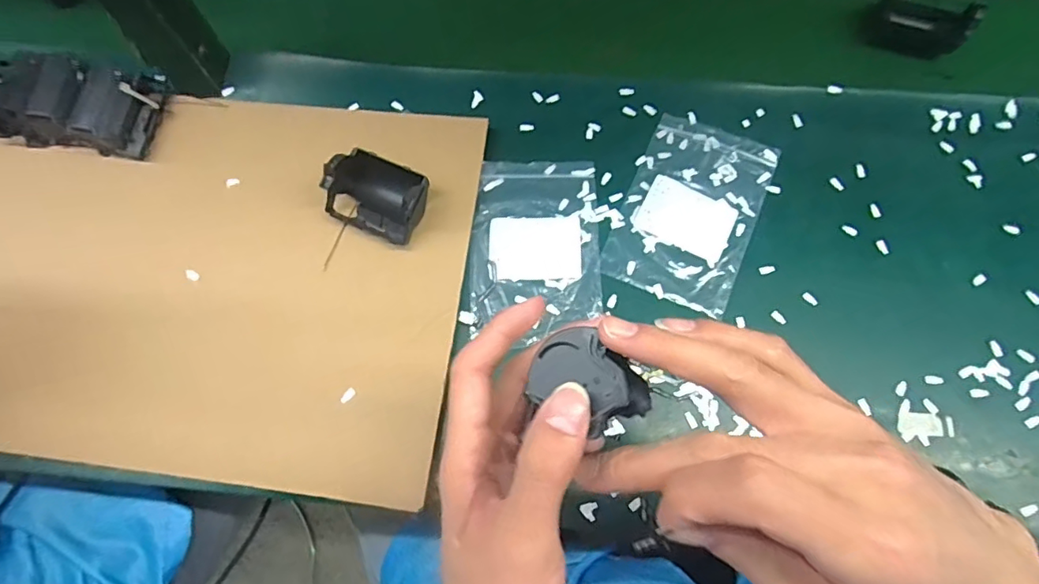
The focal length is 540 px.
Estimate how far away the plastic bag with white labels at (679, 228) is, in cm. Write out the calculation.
Edge pixels: (719, 128), (659, 299)
Actual span ≈ 14.2 cm
Span in pixels = √((719 − 659)² + (299 − 128)²) = 181 px
Depth = focal length × actual span ÷ span in pixels = 540 × 14.2 ÷ 181 = 42.4 cm
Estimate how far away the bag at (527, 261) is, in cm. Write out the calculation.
Edge pixels: (523, 162), (523, 347)
Actual span ≈ 14.5 cm
Span in pixels = 347 − 162 = 185 px
Depth = focal length × actual span ÷ span in pixels = 540 × 14.5 ÷ 185 = 42.3 cm
